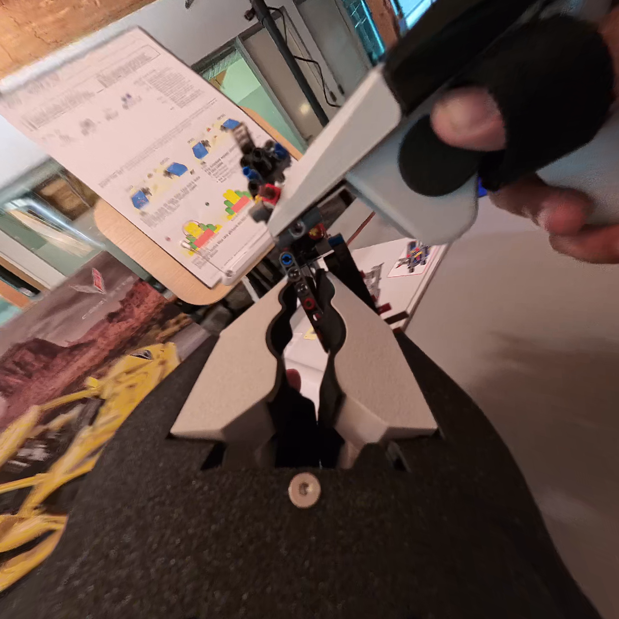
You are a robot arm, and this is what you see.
Distance from camera: which is greater, the point at 78,47 or the point at 526,441? Reply in plain English.
=> Looks like the point at 78,47.
Estimate how far from the lens the point at 436,119 is. [centimetres] Reply in plain English.
=> It's roughly 7.7 cm from the lens.
What's the z-distance of the point at 191,210 from the camera in centimetres? Reply in plain English.
=> It's roughly 42.6 cm from the lens.
Any idea how far the point at 186,81 is from the point at 78,47 in centimetres? Reply in plain English.
=> The distance is about 392.9 cm.
Is the point at 423,270 less than 60 cm from the camera?
=> yes
Give the depth of the point at 186,81 relative to the camera. [centimetres] Reply in plain English.
=> Depth: 46.8 cm.
Report the depth value at the point at 276,435. [centimetres] Reply in plain English.
=> Approximately 17.4 cm.
